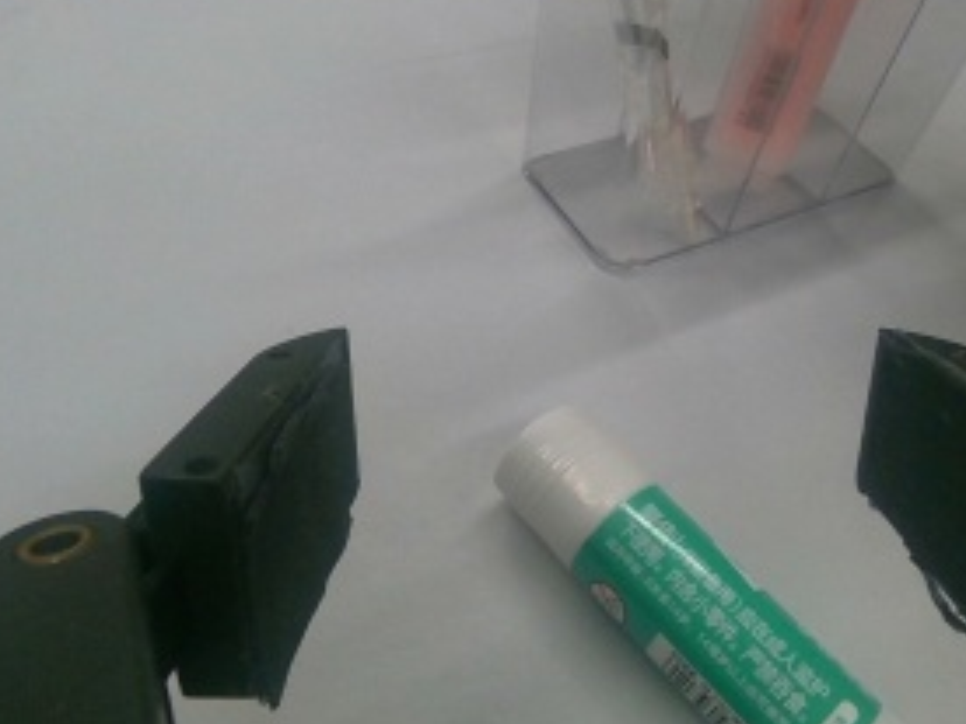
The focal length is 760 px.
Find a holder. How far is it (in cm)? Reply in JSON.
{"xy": [747, 71], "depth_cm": 19.5}
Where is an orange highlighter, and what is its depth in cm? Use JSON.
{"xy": [803, 61], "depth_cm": 19.6}
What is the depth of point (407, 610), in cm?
15.8
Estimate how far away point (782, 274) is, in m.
0.24
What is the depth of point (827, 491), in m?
0.19
